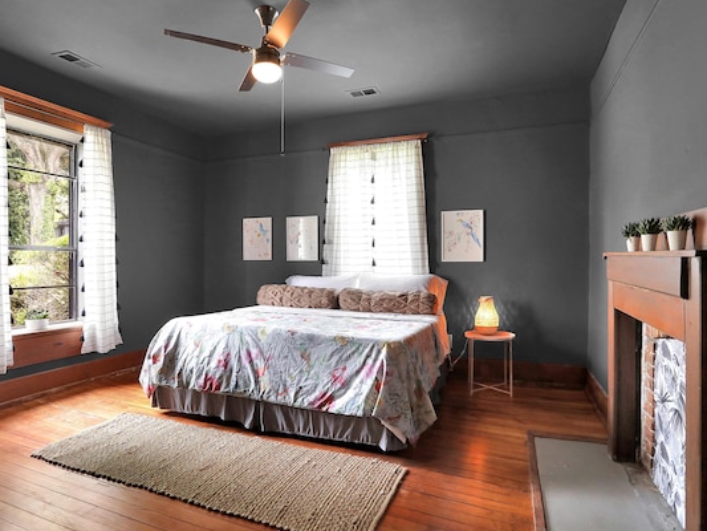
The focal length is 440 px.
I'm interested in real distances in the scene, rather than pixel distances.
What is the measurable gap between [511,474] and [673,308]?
1278mm

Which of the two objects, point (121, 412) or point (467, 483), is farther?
point (121, 412)

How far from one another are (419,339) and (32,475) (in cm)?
236

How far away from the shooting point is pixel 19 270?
12.0ft

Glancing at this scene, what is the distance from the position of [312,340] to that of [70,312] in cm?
273

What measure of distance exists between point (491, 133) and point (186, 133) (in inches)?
140

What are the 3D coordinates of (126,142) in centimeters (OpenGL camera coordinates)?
(-236, 128, -449)

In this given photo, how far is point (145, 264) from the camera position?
15.5 feet

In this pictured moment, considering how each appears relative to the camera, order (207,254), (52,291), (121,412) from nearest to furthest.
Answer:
(121,412)
(52,291)
(207,254)

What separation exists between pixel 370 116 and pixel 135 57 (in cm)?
234

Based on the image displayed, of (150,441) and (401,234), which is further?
(401,234)

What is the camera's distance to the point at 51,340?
12.1 feet

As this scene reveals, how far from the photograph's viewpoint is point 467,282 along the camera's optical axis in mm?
4414

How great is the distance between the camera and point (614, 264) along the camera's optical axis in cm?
248

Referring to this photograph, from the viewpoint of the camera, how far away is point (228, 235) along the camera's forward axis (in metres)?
5.50

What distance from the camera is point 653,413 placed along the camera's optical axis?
2253 millimetres

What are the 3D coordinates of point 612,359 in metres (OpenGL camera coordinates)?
(1.49, -0.54, -2.58)

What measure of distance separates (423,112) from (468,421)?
305cm

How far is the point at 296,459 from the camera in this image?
2523mm

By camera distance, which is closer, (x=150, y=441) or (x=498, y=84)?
(x=150, y=441)

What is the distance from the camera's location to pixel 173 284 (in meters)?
5.12

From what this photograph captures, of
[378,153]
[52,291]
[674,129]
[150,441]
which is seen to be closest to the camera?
[674,129]

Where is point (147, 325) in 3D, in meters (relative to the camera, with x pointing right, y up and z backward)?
(-2.27, -0.66, -4.75)
